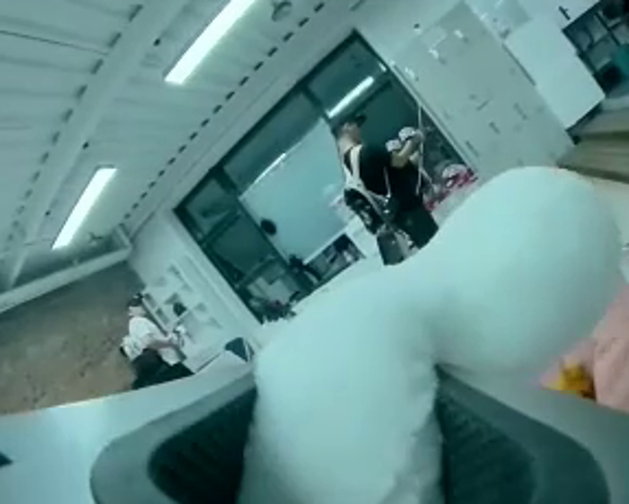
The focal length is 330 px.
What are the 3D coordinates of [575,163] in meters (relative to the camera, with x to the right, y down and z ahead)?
(2.168, -0.691, 2.195)

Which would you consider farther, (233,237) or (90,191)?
(233,237)

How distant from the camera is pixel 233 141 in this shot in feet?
13.10

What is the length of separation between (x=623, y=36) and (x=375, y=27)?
2677mm

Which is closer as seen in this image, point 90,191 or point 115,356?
point 90,191

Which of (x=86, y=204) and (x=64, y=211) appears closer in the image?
(x=86, y=204)

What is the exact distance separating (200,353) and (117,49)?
3.90 metres

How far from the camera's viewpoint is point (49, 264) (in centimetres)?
365.7

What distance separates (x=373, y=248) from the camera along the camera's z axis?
11.320 feet

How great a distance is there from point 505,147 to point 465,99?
583mm

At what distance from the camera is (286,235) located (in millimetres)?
4363

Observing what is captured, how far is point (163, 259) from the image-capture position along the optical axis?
4613 mm

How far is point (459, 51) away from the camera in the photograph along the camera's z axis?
2480 millimetres

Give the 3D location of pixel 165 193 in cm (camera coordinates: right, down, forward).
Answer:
(-203.5, -74.9, 429.5)

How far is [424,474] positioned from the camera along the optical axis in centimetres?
9.0

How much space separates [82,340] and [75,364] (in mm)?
335

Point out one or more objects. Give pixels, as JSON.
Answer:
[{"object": "white stuffing", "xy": [524, 259]}]

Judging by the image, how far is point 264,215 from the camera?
4.37 meters
